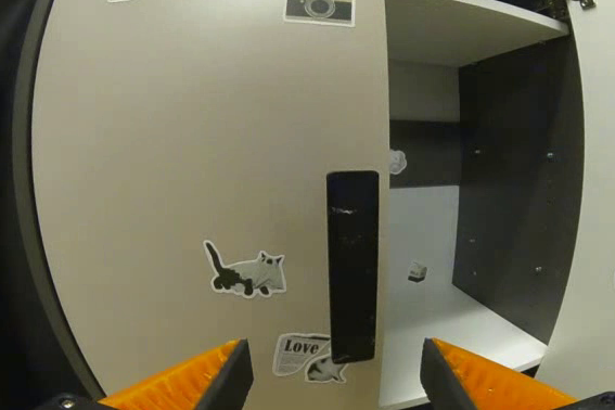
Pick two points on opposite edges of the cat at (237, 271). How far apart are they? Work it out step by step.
True span: about 5.0 cm
Edges: (210, 266), (284, 280)
Span in the image = sqrt((284 - 210)^2 + (280 - 266)^2) = 75 px
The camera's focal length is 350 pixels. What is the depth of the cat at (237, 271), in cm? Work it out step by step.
Depth = focal length * true span / span in the image = 350 * 5.0 / 75 = 23.3 cm
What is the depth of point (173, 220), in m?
0.20
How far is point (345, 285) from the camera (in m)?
0.20
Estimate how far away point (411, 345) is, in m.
0.41
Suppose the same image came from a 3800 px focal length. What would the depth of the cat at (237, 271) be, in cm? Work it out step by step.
Depth = focal length * true span / span in the image = 3800 * 5.0 / 75 = 253.3 cm
